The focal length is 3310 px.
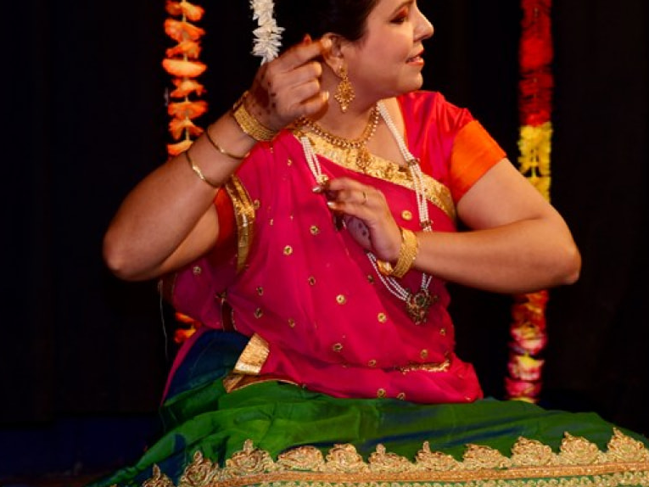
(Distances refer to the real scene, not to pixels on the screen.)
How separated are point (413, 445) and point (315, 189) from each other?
540 millimetres

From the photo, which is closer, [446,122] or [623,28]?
[446,122]

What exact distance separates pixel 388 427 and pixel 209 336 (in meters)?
0.48

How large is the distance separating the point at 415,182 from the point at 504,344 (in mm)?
4100

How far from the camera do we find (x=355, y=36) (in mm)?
5350

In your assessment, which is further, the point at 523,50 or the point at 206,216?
the point at 523,50

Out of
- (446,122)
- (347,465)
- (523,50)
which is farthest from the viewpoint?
(523,50)

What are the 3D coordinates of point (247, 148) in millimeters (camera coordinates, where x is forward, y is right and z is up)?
(4847, -113, 139)

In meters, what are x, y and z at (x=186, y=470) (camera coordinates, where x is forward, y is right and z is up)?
(4.87, -0.20, -0.33)

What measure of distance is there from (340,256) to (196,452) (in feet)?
1.95

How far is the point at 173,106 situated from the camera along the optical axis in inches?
338

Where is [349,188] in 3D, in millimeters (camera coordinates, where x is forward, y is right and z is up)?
(5027, 37, 83)

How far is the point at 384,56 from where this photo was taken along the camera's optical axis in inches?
210

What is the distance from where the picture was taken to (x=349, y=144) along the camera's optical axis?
217 inches

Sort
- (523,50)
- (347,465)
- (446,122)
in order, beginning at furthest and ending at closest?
(523,50) → (446,122) → (347,465)

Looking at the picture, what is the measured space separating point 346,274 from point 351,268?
17mm

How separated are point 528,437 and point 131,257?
27.1 inches

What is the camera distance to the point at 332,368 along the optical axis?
17.4 ft

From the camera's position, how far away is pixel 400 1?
5.39m

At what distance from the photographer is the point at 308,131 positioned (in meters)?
5.49

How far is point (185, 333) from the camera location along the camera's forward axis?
878 cm

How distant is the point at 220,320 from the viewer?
547 cm

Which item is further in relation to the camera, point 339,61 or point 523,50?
point 523,50
